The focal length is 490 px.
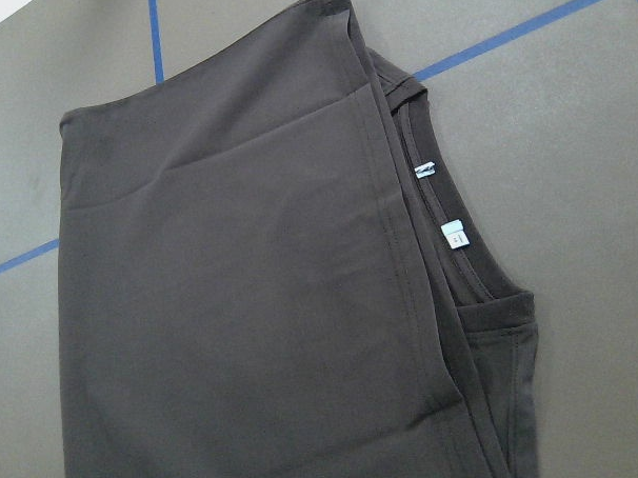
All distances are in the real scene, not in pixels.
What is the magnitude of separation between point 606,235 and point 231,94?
13.02 inches

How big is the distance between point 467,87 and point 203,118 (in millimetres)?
240

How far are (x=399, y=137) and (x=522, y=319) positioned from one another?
158 millimetres

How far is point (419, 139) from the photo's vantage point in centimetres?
35.8

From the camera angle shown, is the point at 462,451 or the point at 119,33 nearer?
the point at 462,451

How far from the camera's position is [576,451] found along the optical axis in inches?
10.34

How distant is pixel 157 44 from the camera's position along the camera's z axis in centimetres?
52.4

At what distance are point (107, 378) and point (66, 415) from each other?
0.050 meters

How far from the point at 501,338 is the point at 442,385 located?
0.045 metres

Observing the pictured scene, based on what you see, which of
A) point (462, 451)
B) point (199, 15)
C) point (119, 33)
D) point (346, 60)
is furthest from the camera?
point (119, 33)

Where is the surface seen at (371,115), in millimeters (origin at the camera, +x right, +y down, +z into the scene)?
(41, -97, 380)

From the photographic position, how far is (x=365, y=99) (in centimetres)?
38.7

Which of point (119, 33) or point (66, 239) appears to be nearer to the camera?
point (66, 239)

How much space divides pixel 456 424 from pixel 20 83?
64.1cm

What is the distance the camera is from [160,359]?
15.31 inches

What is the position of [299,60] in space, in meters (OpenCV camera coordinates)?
(-0.017, -0.160, 0.433)

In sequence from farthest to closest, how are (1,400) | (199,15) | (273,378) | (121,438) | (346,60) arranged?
1. (199,15)
2. (1,400)
3. (346,60)
4. (121,438)
5. (273,378)

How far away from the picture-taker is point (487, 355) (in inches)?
11.56

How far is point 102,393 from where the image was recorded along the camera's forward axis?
0.400 meters

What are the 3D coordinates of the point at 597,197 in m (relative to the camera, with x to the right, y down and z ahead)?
(0.170, -0.025, 0.298)

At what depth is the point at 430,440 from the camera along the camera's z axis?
29.0cm

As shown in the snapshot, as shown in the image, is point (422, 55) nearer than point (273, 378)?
No

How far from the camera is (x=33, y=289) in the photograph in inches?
18.79
